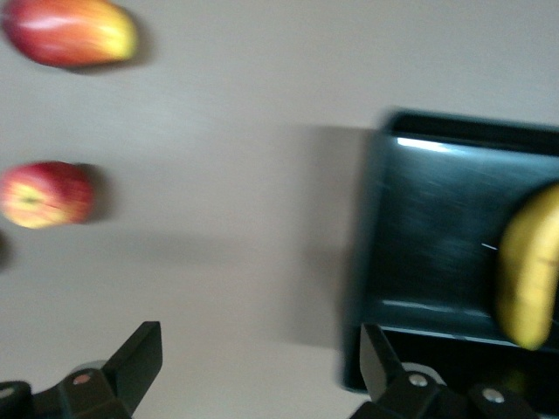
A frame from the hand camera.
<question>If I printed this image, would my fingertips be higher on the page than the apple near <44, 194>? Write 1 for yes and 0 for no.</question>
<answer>0.</answer>
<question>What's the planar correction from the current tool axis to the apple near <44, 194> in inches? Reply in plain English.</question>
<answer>The sideways and vertical offset from the gripper's axis to the apple near <44, 194> is 8.4 inches to the left and 2.6 inches up.</answer>
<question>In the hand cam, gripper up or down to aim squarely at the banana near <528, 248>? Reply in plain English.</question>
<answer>In my own camera frame, to point at the banana near <528, 248> I have to go up.</answer>
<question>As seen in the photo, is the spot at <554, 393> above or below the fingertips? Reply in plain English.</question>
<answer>In the photo, the spot at <554, 393> is below the fingertips.</answer>
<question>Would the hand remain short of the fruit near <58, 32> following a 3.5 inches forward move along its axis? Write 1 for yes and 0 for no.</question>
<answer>1</answer>
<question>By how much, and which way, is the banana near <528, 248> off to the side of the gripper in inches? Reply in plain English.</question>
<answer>The horizontal offset in the image from the tool tip to the banana near <528, 248> is 9.8 inches to the right.</answer>
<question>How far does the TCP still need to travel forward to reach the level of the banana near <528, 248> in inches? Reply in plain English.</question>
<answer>Ignoring sideways offset, the banana near <528, 248> is ahead of the fingertips along the tool axis by 6.5 inches.</answer>
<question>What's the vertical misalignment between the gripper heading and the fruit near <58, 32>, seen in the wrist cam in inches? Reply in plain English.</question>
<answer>To bring the jaws onto the fruit near <58, 32> vertically in the wrist view, the gripper should travel 8.2 inches up.</answer>
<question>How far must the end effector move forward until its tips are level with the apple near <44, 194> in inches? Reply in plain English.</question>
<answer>For the fingertips to be even with the apple near <44, 194>, the arm must advance 6.2 inches.</answer>
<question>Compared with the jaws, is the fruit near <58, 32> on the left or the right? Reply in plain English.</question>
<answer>The fruit near <58, 32> is positioned to the gripper's left.</answer>
